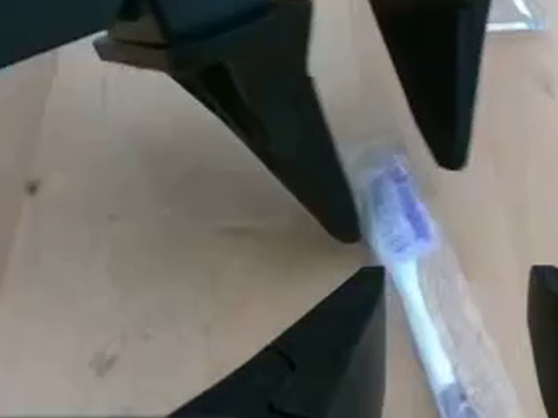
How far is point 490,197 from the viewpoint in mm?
203

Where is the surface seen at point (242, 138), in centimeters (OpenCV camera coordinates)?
(-0.8, -1.8, 16.1)

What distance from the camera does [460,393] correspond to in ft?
0.52

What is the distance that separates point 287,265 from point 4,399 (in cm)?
7.0

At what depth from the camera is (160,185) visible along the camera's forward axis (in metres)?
0.18

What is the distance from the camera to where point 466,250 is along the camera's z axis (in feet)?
0.62

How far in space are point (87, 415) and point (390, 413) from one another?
0.225ft

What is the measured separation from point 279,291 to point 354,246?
27 mm

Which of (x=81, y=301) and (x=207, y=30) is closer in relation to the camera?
(x=207, y=30)

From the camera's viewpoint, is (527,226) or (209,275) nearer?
(209,275)

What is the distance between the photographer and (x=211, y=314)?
0.16 m

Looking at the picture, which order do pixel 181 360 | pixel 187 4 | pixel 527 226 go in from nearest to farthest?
pixel 187 4 < pixel 181 360 < pixel 527 226

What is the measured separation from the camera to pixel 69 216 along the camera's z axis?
0.17 metres

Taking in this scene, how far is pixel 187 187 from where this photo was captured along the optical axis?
180 mm

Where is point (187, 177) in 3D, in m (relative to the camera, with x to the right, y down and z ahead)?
(-0.024, -0.009, 0.182)

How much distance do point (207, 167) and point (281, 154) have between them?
0.04 metres

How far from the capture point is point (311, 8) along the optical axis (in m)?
0.13
